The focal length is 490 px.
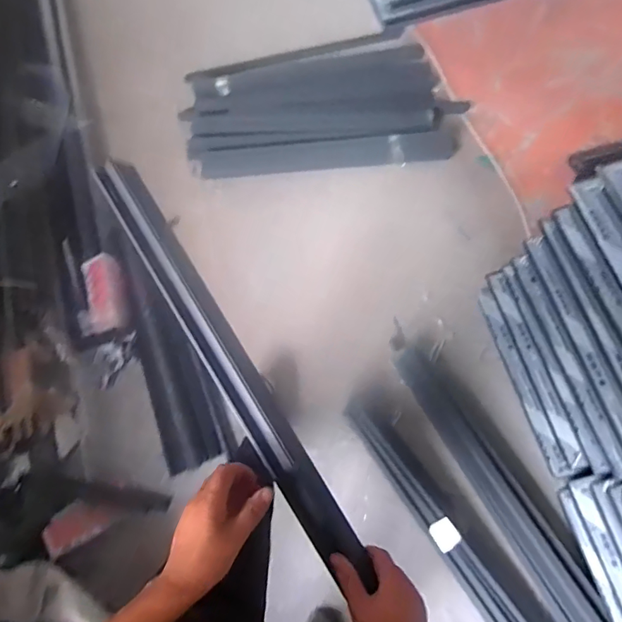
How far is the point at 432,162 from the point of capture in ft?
5.205

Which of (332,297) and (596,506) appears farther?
(332,297)

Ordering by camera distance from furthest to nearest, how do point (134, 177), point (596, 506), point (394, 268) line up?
point (394, 268) → point (596, 506) → point (134, 177)

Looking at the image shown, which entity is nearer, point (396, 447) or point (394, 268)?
point (396, 447)

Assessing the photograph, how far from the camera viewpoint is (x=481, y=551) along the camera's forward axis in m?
1.294

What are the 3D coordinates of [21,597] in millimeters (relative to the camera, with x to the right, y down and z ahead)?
(-637, 630, 1067)

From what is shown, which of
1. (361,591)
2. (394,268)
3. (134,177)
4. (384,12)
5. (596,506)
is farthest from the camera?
(384,12)

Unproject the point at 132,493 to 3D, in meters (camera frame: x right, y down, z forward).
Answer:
(-0.515, 0.526, 1.401)

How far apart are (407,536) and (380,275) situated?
74.9 cm

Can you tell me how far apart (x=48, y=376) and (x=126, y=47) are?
1257 mm

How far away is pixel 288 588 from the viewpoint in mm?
1356

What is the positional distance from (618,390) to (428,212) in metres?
0.772

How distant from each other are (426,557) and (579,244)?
0.873m

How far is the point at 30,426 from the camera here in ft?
4.555

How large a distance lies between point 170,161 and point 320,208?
669 mm

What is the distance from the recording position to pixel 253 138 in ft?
5.487

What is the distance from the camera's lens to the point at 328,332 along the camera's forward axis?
1542mm

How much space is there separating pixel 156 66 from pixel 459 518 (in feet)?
6.210

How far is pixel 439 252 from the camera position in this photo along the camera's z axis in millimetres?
1484

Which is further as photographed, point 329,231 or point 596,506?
point 329,231

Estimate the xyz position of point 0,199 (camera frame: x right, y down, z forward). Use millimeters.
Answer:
(-998, -359, 1562)

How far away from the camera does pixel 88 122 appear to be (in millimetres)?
1691

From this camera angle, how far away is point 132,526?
4.445 feet
